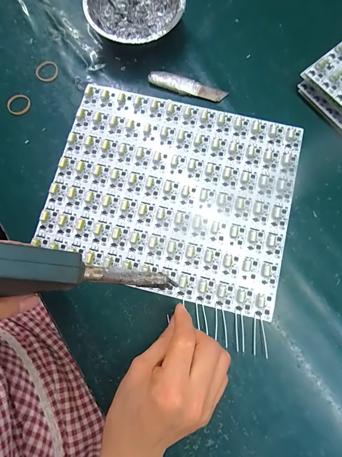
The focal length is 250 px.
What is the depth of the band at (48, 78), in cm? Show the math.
Edge pixels: (35, 71), (58, 71)
Physical size across the line of sight ≈ 3.2 cm
Size in pixels = 58 − 35 = 23 px
Depth = focal length × physical size ÷ size in pixels = 250 × 3.2 ÷ 23 = 34.8 cm
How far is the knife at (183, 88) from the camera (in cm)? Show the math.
Edge pixels: (148, 74), (223, 98)
Physical size across the line of sight ≈ 10.5 cm
Size in pixels = √((223 − 148)² + (98 − 74)²) = 79 px
Depth = focal length × physical size ÷ size in pixels = 250 × 10.5 ÷ 79 = 33.2 cm
